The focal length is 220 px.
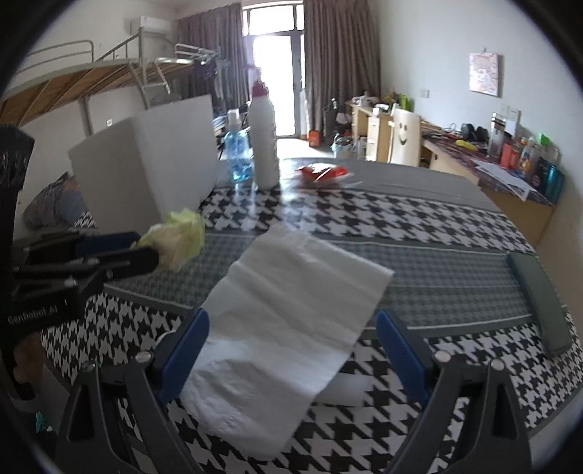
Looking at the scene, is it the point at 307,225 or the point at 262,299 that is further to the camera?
the point at 307,225

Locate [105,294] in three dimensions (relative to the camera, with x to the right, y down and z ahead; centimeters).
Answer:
(-21.3, 5.2, 18.4)

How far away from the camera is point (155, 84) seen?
1.266 meters

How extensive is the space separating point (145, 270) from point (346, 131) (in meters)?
3.101

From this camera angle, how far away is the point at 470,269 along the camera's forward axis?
19.4cm

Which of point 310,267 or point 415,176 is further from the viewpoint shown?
point 415,176

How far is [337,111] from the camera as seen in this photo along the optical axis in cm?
266.2

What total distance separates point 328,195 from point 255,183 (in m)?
0.118

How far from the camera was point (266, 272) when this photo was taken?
17.3 centimetres

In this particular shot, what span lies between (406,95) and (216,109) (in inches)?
110.12

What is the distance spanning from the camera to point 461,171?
20.44 inches

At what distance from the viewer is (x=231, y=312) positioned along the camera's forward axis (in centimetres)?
15.7

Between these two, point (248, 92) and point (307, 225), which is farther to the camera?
point (248, 92)

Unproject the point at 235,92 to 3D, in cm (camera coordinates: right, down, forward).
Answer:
(-88.9, -248.3, 283.4)

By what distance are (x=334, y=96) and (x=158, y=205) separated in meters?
3.599

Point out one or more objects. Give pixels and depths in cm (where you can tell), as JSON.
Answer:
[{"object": "dark flat case", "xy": [543, 303]}, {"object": "white paper tissue sheet", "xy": [292, 310], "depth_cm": 15.8}, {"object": "pack", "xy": [179, 237], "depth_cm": 12.8}]

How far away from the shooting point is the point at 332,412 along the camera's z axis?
0.364 feet

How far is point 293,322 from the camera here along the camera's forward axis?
15.3 cm
